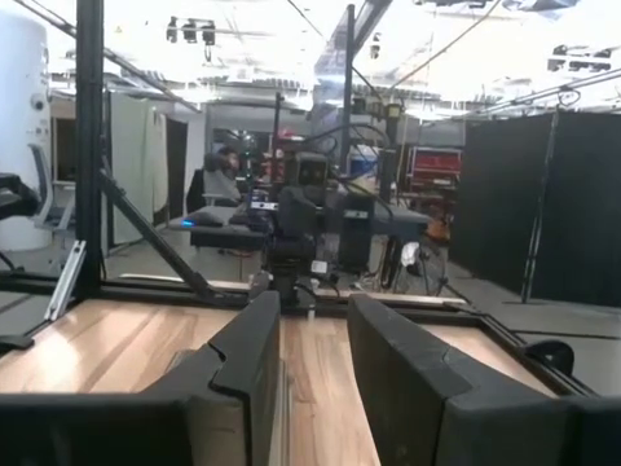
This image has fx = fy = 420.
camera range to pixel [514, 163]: 4338 mm
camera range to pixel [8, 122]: 3630 mm
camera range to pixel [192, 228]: 1258 mm
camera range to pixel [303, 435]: 427 mm
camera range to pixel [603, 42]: 4922 mm
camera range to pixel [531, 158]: 4111 mm
